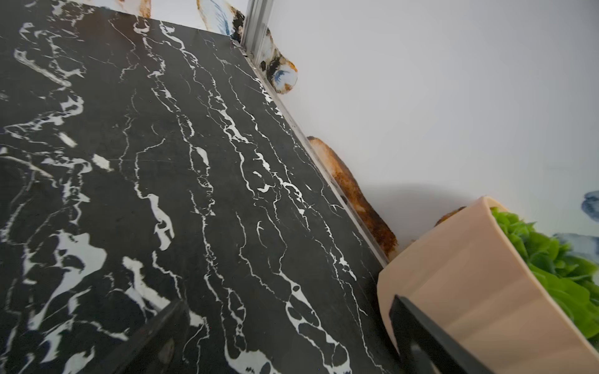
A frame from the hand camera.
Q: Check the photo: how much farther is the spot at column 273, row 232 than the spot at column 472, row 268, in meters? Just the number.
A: 0.072
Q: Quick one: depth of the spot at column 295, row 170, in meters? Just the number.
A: 0.282
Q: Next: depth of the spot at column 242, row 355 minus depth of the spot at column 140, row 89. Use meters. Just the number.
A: -0.097
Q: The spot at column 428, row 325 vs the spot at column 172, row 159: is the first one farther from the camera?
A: Nope.
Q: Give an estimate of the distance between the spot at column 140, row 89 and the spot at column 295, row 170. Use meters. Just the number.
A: 0.207
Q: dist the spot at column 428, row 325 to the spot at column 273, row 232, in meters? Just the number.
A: 0.159
